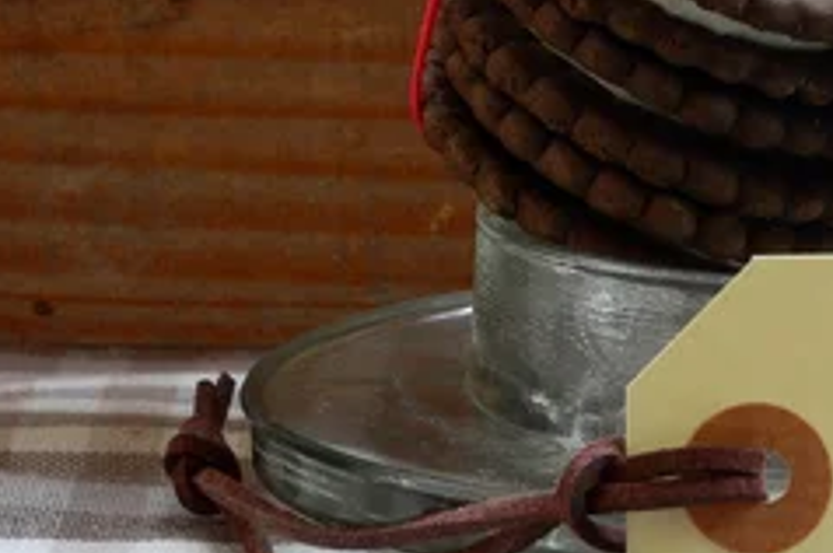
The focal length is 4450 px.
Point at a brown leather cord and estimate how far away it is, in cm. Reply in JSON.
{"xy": [467, 523], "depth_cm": 50.4}
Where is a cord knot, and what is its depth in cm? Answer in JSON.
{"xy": [204, 446], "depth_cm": 55.6}
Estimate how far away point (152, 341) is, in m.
0.665
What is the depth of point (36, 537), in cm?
56.2
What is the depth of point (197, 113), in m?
0.655
